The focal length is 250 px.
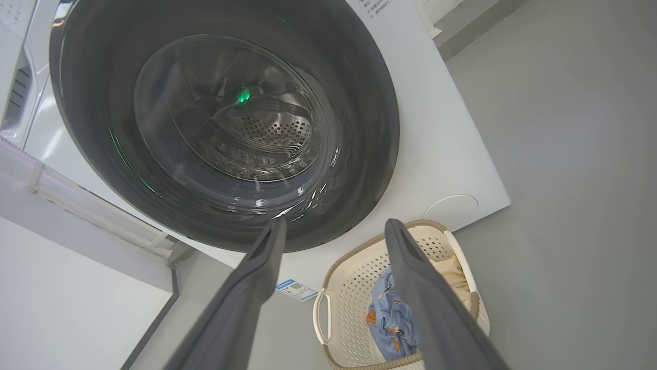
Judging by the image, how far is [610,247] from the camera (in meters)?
0.380

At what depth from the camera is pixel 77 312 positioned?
4.359ft

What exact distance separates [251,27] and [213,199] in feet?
1.045

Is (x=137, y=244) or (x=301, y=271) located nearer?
(x=301, y=271)

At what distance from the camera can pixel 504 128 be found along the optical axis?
2.161 ft

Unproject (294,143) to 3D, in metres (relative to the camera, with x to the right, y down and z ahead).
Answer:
(-0.059, -0.111, 0.449)

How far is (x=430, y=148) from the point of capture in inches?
16.44

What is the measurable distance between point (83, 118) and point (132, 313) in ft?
5.165

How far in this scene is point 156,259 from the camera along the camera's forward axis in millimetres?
1712

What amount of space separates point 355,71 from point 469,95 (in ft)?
2.374

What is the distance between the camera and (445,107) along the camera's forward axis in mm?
372

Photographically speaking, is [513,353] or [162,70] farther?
[513,353]

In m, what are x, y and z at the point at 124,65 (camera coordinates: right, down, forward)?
(-0.259, -0.180, 0.311)

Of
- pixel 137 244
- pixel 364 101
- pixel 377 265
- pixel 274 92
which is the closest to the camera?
pixel 364 101

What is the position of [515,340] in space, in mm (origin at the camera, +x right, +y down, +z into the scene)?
(306, 220, 399)

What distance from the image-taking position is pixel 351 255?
56.9 centimetres

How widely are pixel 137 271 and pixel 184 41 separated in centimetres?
162.3

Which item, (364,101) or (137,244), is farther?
(137,244)

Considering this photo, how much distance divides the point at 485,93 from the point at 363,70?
701 millimetres

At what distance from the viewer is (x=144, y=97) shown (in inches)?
14.05

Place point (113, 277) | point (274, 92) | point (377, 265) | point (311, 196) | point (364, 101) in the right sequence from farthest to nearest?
point (113, 277), point (377, 265), point (311, 196), point (274, 92), point (364, 101)

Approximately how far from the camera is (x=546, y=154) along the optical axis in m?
0.538

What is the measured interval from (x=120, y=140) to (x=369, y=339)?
596mm
